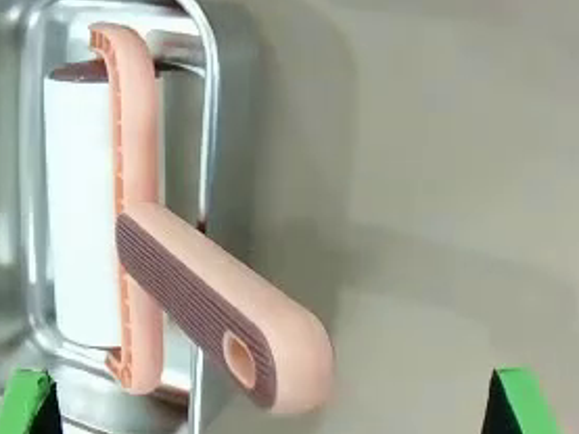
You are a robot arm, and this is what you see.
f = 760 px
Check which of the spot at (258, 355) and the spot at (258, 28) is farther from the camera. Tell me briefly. The spot at (258, 28), by depth.
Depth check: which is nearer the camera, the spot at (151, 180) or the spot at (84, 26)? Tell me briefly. The spot at (151, 180) sits closer.
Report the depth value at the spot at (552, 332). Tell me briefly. The camera is 25.5 centimetres from the spot at (552, 332).
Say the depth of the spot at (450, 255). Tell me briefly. Approximately 26.2 centimetres.
